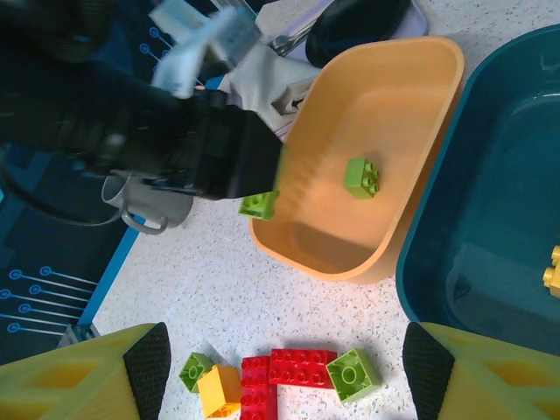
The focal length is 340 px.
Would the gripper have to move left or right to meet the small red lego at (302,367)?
right
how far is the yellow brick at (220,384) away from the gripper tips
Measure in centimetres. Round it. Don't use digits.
twenty-nine centimetres
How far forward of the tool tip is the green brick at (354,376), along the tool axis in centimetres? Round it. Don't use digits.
thirteen centimetres
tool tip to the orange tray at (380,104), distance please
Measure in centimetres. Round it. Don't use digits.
thirty-six centimetres
